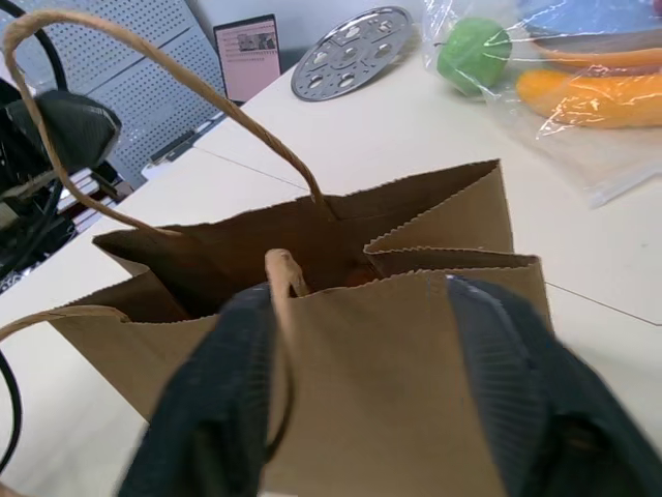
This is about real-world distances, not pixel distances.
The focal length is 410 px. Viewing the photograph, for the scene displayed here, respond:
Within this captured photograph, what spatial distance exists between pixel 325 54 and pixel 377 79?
5.66 inches

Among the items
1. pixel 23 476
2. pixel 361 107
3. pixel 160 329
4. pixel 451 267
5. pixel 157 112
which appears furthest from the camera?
pixel 157 112

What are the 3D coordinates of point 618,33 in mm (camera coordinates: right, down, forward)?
(231, -172, 318)

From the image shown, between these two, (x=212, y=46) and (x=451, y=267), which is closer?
(x=451, y=267)

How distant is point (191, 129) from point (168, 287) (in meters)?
0.996

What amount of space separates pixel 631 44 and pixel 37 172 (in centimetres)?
41.1

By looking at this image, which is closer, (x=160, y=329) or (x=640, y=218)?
(x=160, y=329)

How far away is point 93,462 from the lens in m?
0.305

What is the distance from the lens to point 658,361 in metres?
0.206

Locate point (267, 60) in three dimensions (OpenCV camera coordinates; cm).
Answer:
(-13.3, -41.8, 89.0)

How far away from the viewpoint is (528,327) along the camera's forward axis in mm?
73

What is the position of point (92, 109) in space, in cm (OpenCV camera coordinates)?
(-9.4, -5.6, 15.9)

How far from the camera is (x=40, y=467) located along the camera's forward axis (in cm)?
32.0

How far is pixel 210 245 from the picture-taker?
191mm

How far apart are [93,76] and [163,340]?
1.043 meters

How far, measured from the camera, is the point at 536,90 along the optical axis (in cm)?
35.5

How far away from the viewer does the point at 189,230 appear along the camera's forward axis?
188 millimetres

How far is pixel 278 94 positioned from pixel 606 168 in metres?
0.507

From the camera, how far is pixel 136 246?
0.651 ft

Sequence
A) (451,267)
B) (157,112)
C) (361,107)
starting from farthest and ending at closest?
1. (157,112)
2. (361,107)
3. (451,267)

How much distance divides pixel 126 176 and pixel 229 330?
114.3cm

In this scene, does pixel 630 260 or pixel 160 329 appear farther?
pixel 630 260

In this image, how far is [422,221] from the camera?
124 millimetres
